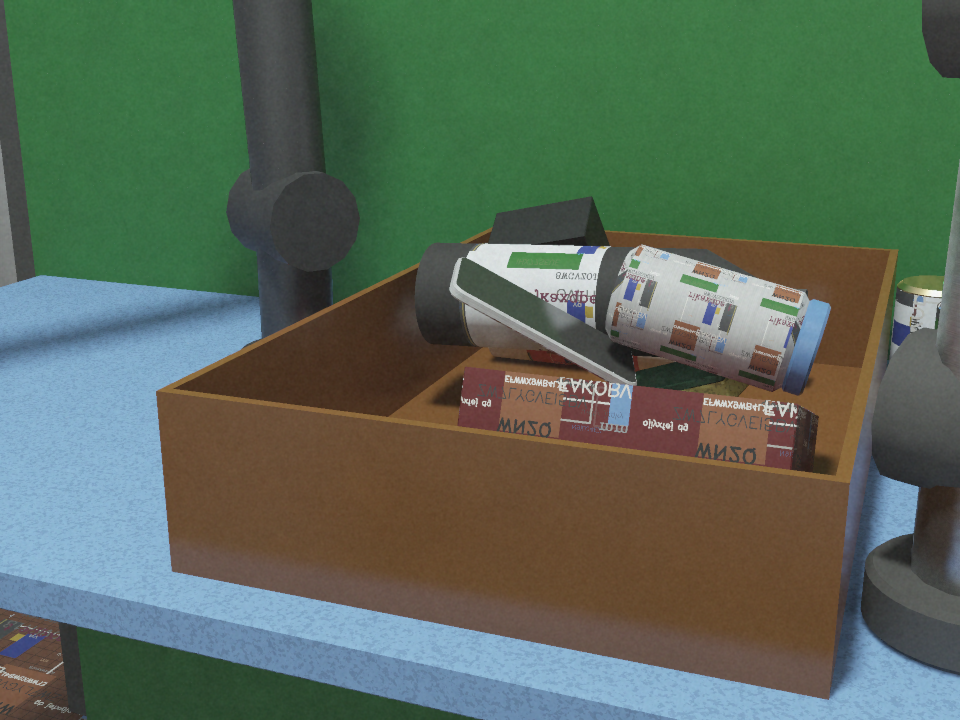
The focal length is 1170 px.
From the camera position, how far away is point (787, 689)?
0.604m

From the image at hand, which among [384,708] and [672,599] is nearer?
[672,599]

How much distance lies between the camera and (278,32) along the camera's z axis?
0.972m

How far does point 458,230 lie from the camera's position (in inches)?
51.52

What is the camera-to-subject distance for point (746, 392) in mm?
1063

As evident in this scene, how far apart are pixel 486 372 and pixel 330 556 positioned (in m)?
0.148

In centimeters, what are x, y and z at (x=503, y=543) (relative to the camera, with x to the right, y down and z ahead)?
(1.3, 10.1, 64.2)

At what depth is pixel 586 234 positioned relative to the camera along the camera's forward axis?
1.049 metres

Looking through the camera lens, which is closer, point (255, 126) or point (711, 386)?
point (711, 386)

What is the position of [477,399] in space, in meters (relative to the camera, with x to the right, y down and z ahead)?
(-0.002, 0.025, 0.730)

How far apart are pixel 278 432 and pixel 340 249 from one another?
1.270 feet

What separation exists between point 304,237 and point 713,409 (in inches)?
18.18

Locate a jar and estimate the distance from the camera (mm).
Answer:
[716,320], 800 mm

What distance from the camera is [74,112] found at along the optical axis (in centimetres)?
146.0

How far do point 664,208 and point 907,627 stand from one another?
2.167ft

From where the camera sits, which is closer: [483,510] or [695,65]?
[483,510]

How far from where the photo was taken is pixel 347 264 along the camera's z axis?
1.374 m

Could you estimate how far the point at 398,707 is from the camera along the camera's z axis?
1.526 meters
